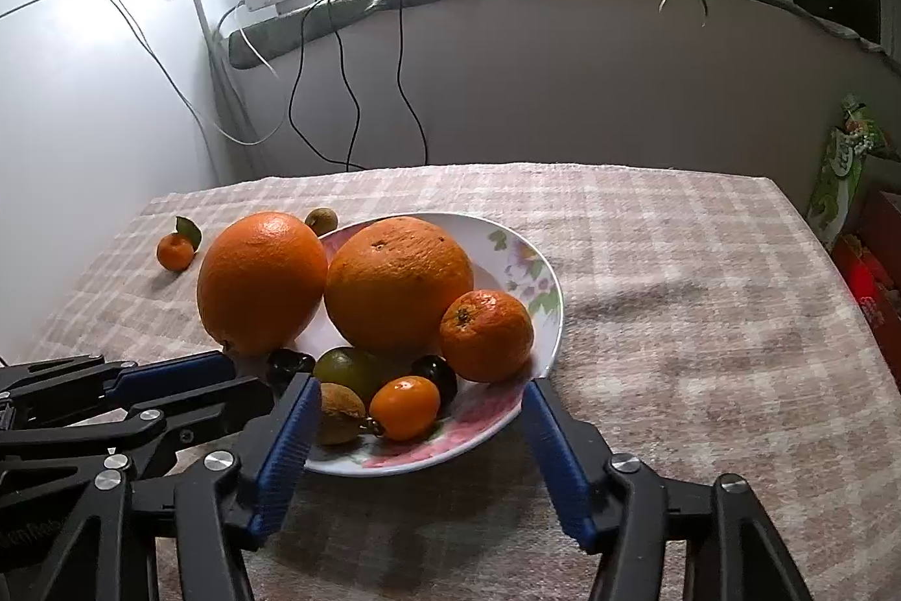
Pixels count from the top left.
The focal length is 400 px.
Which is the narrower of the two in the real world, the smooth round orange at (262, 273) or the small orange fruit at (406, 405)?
the small orange fruit
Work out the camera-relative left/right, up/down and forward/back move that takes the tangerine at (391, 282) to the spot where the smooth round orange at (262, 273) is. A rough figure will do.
6 cm to the left, 0 cm up and 0 cm back
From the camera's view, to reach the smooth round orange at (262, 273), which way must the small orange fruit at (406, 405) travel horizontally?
left
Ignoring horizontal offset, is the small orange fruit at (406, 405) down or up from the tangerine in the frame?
down
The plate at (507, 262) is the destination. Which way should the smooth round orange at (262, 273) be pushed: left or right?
right
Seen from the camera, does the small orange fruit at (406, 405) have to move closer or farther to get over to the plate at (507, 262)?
farther
